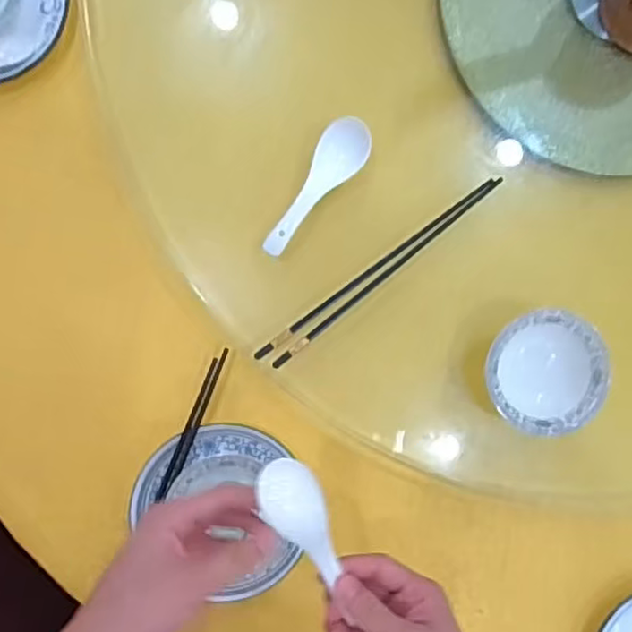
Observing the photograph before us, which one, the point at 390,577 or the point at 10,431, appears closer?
the point at 390,577

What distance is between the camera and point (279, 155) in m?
0.641

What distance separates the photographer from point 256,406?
62.2 centimetres

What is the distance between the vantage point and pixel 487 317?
64.0cm

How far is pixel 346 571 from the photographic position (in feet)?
1.469

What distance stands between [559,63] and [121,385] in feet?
1.698

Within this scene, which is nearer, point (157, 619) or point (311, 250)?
point (157, 619)

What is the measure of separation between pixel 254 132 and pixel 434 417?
1.055ft

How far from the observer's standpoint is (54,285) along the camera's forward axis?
637 millimetres

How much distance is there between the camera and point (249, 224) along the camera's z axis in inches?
24.90

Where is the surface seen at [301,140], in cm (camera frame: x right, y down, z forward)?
(-1.3, -16.4, 64.2)

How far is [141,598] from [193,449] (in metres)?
0.218

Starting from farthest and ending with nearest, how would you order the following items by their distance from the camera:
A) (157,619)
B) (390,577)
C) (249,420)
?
(249,420) > (390,577) > (157,619)

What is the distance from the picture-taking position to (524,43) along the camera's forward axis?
24.89 inches

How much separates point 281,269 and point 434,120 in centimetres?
20.1

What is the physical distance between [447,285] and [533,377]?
120 mm

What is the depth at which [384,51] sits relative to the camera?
2.116 feet

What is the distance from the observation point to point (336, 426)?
2.049 ft

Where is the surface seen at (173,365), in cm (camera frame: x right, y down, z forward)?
(-13.3, 4.8, 62.9)

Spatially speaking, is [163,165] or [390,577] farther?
[163,165]

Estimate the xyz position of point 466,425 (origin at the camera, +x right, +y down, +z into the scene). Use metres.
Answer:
(0.148, 0.108, 0.631)

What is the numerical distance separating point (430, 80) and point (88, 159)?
0.324m

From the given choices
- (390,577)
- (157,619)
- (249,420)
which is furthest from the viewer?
(249,420)
